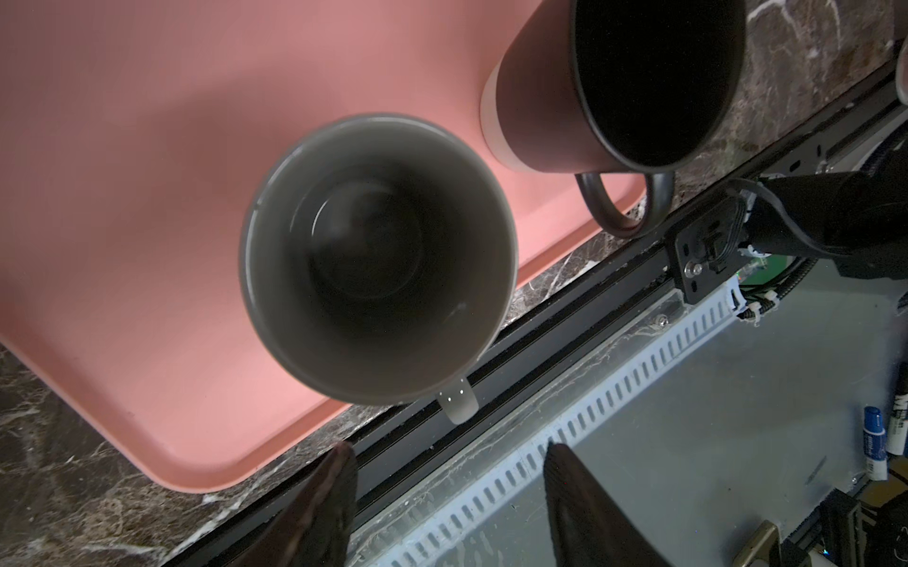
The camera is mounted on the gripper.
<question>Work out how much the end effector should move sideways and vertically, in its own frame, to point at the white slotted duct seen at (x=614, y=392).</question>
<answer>You'd move 15.1 cm right and 12.3 cm down.</answer>
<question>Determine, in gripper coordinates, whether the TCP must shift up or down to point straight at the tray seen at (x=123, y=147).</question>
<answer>Move the gripper up.</answer>
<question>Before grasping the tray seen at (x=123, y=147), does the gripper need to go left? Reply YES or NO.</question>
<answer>YES.</answer>
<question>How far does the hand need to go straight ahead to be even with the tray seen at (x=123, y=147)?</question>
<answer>Close to 10.7 cm.</answer>
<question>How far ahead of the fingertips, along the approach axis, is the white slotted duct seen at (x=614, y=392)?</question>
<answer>15.3 cm more.</answer>
